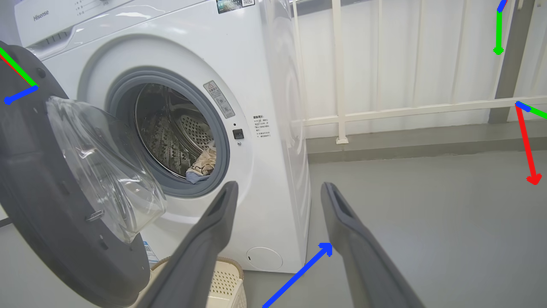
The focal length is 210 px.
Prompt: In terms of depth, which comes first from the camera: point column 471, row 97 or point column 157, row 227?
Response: Point column 157, row 227

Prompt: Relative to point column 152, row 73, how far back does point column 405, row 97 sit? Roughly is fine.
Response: About 775 mm

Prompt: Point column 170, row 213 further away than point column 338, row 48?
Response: No

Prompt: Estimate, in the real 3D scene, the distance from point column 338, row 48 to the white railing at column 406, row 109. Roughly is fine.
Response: About 523 mm

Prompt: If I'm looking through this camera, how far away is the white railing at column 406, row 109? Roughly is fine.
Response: About 1193 mm

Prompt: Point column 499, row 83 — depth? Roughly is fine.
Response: About 1063 mm

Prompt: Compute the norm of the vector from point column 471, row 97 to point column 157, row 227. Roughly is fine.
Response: About 1685 mm

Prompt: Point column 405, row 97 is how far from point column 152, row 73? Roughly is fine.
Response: About 1316 mm

